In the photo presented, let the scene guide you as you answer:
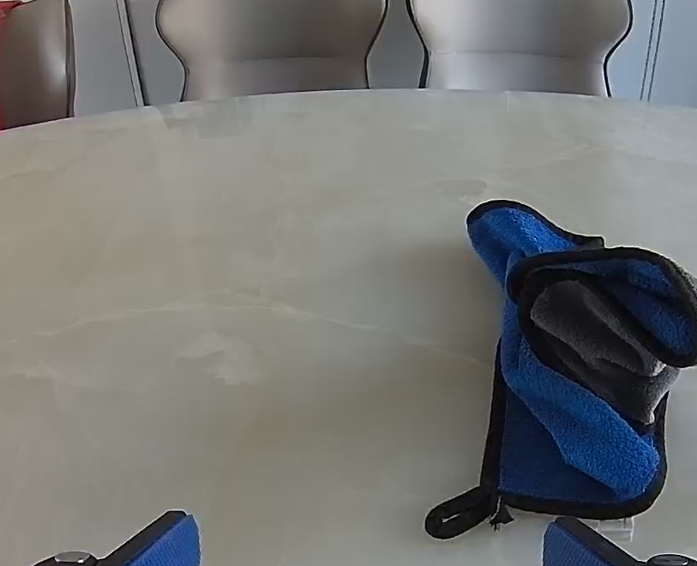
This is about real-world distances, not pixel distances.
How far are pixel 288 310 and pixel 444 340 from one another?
113mm

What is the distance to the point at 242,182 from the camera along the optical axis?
0.611m

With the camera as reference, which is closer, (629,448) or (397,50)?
(629,448)

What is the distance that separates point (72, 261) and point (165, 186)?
13.1cm

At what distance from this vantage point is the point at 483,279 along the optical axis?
47.2cm

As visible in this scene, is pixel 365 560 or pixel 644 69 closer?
pixel 365 560

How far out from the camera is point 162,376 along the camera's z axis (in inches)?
16.16

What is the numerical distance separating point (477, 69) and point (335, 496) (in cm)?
112.7

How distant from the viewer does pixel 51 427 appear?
1.248 ft

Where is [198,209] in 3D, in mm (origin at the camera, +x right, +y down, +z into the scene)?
(-137, -69, 577)

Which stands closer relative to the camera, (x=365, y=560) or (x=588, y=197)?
(x=365, y=560)

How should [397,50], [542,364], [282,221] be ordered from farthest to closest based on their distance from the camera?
1. [397,50]
2. [282,221]
3. [542,364]

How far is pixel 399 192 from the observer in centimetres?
57.8

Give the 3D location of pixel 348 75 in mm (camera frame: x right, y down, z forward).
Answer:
(-2, -422, 1255)

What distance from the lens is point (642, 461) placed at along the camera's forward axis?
300mm

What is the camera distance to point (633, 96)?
1.480 meters

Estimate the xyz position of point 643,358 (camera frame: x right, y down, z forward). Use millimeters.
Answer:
(155, 36, 311)

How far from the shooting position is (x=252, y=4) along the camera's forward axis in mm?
1201

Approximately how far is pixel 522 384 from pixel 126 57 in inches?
56.30

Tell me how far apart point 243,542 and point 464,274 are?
0.261 meters

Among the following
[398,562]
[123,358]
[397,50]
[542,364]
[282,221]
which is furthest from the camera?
[397,50]

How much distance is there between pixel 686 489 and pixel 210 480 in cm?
27.3

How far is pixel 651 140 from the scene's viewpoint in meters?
0.671
